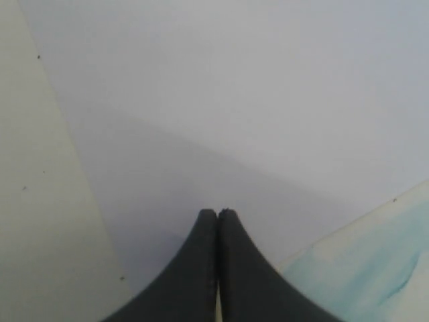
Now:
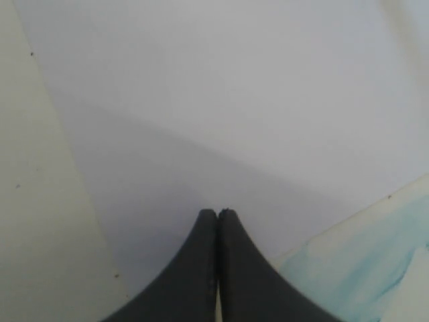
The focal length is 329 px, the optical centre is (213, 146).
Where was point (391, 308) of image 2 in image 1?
[397, 312]
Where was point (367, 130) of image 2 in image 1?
[372, 133]
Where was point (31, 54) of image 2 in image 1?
[38, 57]
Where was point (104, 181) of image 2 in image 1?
[110, 182]
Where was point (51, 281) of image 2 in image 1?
[56, 282]
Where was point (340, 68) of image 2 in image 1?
[344, 71]
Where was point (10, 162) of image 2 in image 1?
[16, 163]
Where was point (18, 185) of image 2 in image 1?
[24, 186]
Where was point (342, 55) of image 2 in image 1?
[346, 58]
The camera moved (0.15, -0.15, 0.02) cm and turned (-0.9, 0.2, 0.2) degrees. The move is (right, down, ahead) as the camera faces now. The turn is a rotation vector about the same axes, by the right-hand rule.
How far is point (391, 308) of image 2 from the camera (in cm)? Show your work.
Same point in image 1: (397, 312)
Lens distortion: small
With the camera's turn undone = (397, 312) rotated by (0.9, -0.2, -0.2) degrees = (395, 305)
Parallax in x = 395 - 391 = 4 px, too small to triangulate
Estimated depth: about 14.5 cm
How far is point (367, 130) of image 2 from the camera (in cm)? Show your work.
Same point in image 1: (372, 133)
Lens distortion: small
With the camera's turn undone = (372, 133) rotated by (0.9, -0.2, -0.2) degrees = (371, 127)
Parallax in x = 371 - 367 = 4 px, too small to triangulate
Estimated depth: about 17.0 cm
